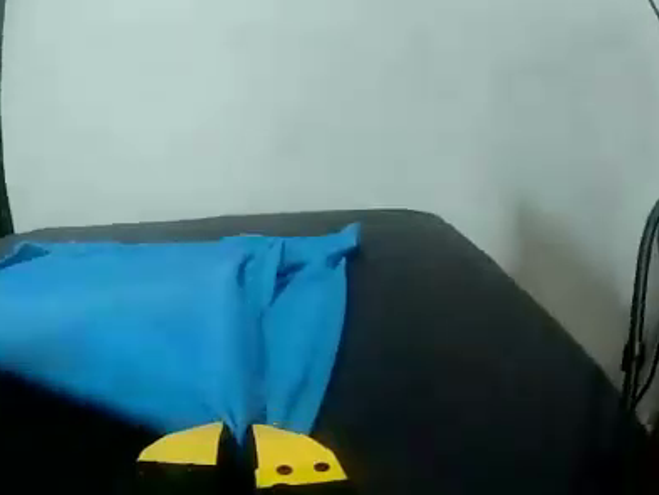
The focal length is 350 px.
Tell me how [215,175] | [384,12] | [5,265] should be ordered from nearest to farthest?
1. [5,265]
2. [384,12]
3. [215,175]

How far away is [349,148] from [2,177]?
1.101m

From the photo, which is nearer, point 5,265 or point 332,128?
point 5,265

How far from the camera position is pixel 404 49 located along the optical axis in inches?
24.70

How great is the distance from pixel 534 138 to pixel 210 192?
2.368 ft

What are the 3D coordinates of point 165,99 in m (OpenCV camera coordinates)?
(-0.358, -0.346, 0.694)

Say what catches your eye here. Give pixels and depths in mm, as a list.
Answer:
- wall [331,46]: 641 mm

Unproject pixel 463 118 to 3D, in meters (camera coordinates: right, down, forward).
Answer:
(0.284, -0.257, 0.651)

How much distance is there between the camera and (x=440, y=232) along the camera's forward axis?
0.485 meters

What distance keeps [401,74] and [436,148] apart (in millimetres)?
162

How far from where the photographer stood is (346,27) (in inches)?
24.68

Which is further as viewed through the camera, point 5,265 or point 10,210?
point 10,210

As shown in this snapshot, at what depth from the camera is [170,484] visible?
62mm

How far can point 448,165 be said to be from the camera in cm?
68.1

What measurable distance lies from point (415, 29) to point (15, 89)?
3.782ft

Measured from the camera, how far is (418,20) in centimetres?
60.6

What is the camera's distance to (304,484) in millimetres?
73

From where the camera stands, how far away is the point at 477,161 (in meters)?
0.670
